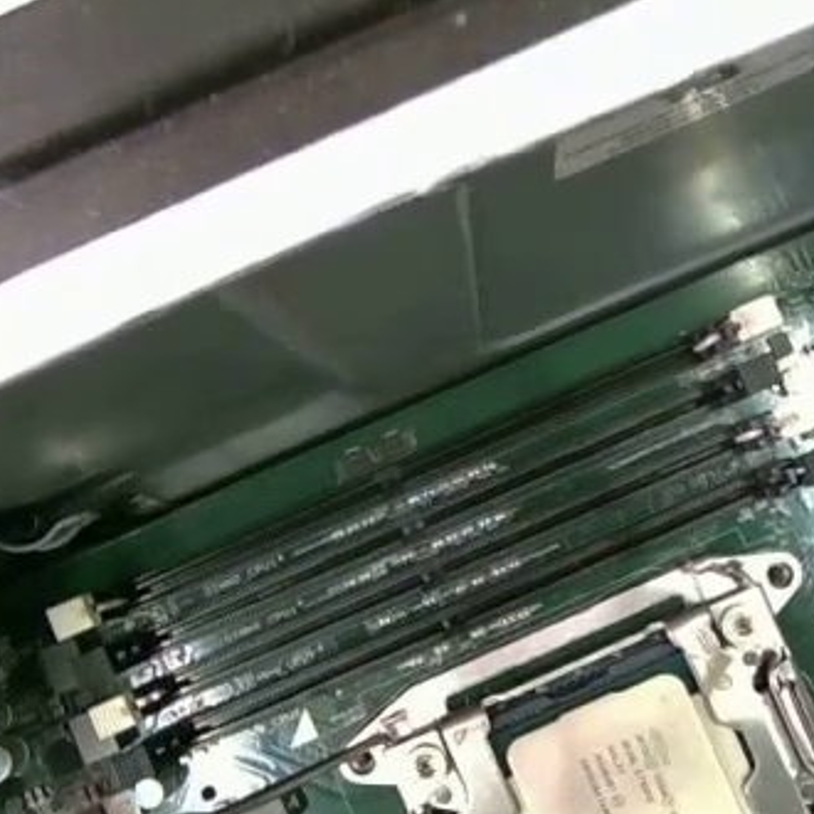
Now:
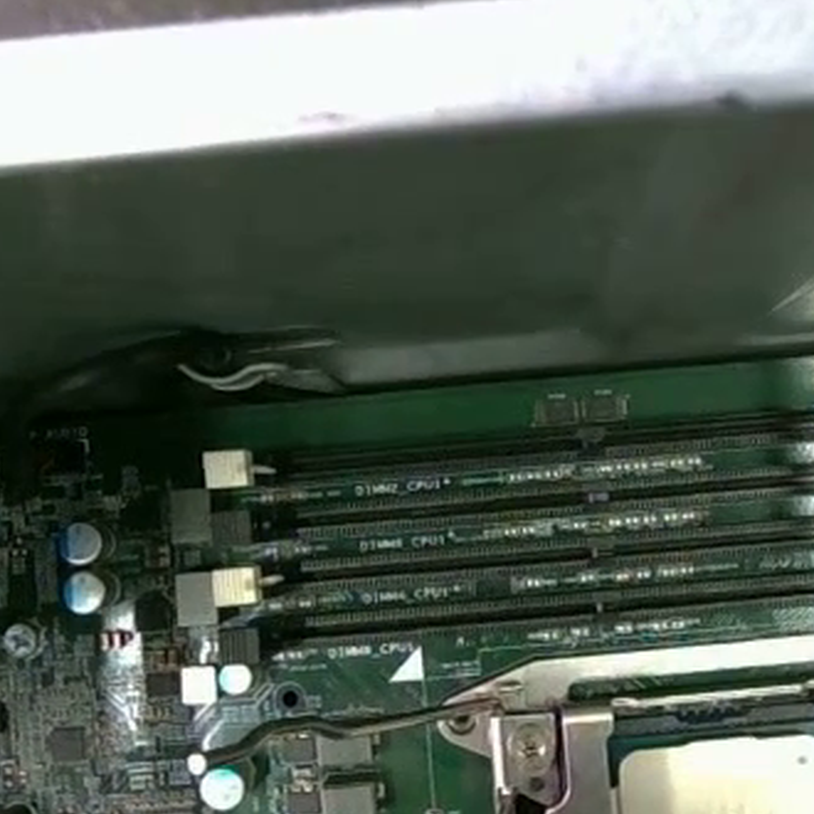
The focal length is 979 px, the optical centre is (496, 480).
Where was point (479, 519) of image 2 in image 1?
[319, 581]
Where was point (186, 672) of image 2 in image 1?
[110, 801]
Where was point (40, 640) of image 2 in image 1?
out of view
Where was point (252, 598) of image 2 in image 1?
[131, 721]
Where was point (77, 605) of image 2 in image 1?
out of view
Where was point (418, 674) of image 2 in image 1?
[312, 734]
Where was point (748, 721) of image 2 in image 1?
[610, 678]
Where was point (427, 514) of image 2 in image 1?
[273, 592]
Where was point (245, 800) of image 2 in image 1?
out of view
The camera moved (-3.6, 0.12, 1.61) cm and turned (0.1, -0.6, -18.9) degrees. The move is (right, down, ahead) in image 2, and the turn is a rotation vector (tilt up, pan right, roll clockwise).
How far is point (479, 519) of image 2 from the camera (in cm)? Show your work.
Same point in image 1: (319, 581)
Lens distortion: small
Without the rotation = (319, 581) rotated by (-0.1, 0.6, 18.9) degrees = (306, 522)
Parallax in x = 306 - 479 = -173 px
Pixels from centre = 306 - 496 = -190 px
Depth = (focal length * move right - pixels from centre * move ahead) / parallax = (979 * (-3.6) - (-190) * 1.61) / (-173) = (-3524.4 - (-305.9)) / (-173) = -3218.5 / (-173) = 18.6 cm
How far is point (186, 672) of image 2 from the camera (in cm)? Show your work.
Same point in image 1: (110, 801)
Lens distortion: small
Without the rotation = (110, 801) rotated by (-0.1, 0.6, 18.9) degrees = (39, 661)
Parallax in x = 39 - 186 = -147 px
Pixels from centre = 39 - 496 = -457 px
Depth = (focal length * move right - pixels from centre * move ahead) / parallax = (979 * (-3.6) - (-457) * 1.61) / (-147) = (-3524.4 - (-735.77)) / (-147) = -2788.63 / (-147) = 19.0 cm
